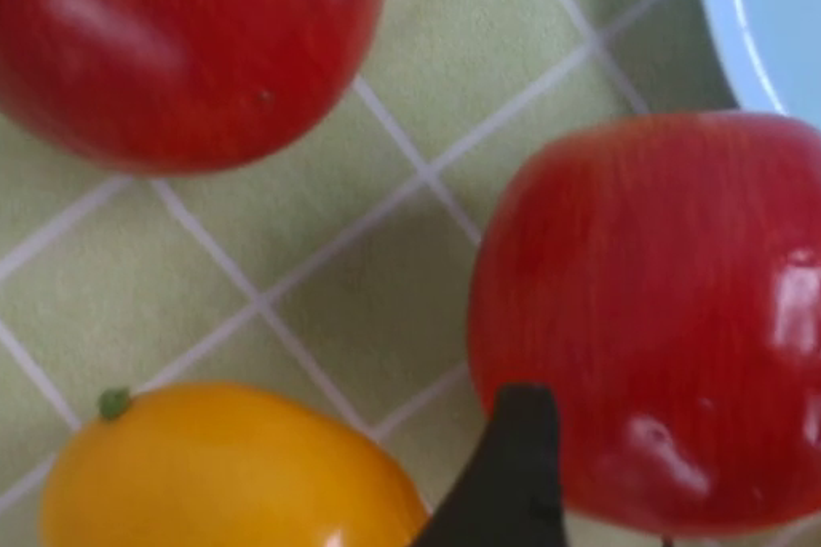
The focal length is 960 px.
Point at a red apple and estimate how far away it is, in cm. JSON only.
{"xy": [694, 272], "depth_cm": 14.5}
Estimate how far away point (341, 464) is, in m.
0.18
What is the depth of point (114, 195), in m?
0.21
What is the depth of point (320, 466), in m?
0.18
